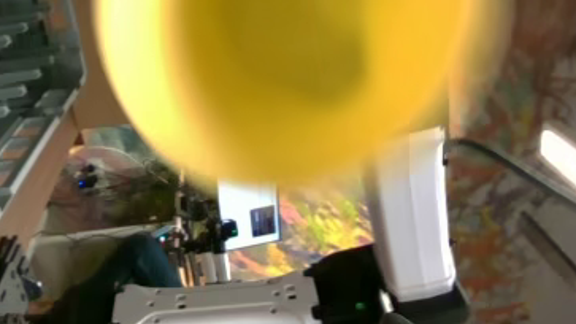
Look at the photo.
measured depth of the surface at (24, 310) ... 56.8 cm
measured depth of the surface at (142, 296) ... 47.7 cm
the surface at (572, 285) depth value ... 292.8 cm
the surface at (564, 226) or the surface at (419, 143) in front ... The surface at (419, 143)
Euclidean distance the surface at (24, 310) to the surface at (419, 143) ... 48.1 cm
viewer distance to the surface at (376, 246) ... 43.8 cm
